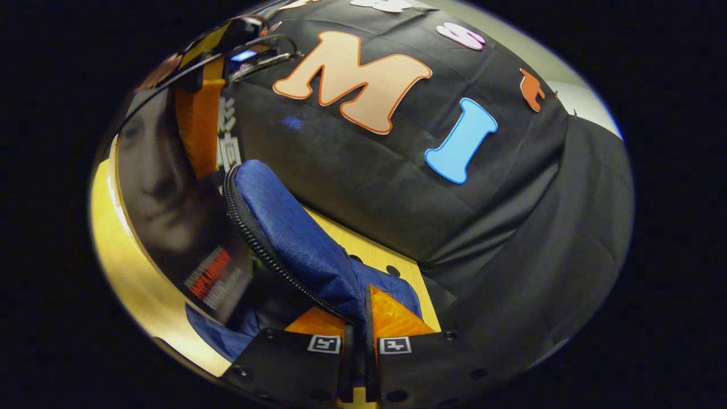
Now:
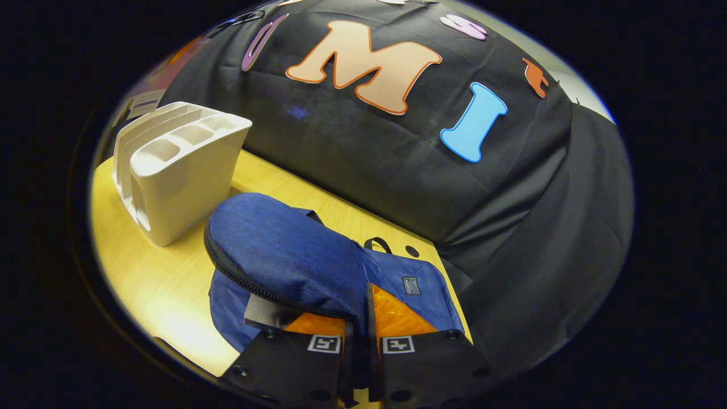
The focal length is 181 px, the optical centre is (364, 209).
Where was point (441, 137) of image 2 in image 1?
[426, 158]
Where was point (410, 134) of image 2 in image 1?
[394, 154]
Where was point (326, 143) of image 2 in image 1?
[310, 162]
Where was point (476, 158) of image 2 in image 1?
[461, 179]
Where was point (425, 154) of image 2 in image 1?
[409, 175]
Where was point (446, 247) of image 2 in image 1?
[430, 266]
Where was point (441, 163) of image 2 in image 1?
[425, 184]
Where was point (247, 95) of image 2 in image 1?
[236, 108]
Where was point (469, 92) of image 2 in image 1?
[458, 109]
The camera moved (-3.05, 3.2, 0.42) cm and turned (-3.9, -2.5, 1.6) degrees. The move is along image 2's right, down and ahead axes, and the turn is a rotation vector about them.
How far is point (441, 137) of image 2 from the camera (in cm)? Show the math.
Match in image 1: (426, 158)
Lens distortion: too large to triangulate
Estimated depth: about 45.4 cm
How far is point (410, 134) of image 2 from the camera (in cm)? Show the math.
Match in image 1: (394, 154)
Lens distortion: too large to triangulate
Estimated depth: about 46.1 cm
